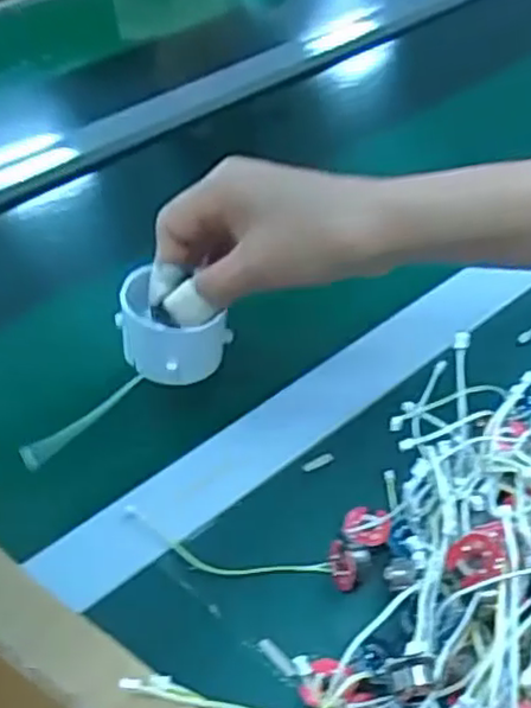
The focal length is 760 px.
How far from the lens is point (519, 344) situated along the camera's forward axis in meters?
0.424

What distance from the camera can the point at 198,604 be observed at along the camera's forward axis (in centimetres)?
31.0

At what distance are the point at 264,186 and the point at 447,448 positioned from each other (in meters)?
0.141

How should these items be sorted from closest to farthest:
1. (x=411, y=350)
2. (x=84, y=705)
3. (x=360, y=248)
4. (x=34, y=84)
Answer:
(x=84, y=705) → (x=360, y=248) → (x=411, y=350) → (x=34, y=84)

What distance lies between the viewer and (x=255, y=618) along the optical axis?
0.304m

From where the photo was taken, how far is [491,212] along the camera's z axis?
330 mm

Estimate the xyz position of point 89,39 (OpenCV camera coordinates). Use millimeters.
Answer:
(-196, -346, 966)

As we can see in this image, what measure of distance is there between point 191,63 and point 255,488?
79.0 centimetres

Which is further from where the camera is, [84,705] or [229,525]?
[229,525]

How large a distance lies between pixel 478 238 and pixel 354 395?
0.344 ft

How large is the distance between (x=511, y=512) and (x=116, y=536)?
0.172 meters

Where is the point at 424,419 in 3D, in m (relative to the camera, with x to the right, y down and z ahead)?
(0.071, 0.030, 0.334)

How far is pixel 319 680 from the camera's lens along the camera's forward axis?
27.0 cm

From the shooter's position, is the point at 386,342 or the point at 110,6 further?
the point at 110,6

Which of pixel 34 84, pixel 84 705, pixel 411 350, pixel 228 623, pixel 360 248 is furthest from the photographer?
pixel 34 84

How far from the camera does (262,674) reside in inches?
11.18

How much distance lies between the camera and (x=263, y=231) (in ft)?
1.141

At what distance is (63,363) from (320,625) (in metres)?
0.240

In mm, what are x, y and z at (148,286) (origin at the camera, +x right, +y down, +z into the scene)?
(-56, -30, 389)

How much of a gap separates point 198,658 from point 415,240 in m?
0.197

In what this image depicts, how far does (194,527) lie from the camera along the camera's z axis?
33.7 cm

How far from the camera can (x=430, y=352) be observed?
0.419m

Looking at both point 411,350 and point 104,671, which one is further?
point 411,350
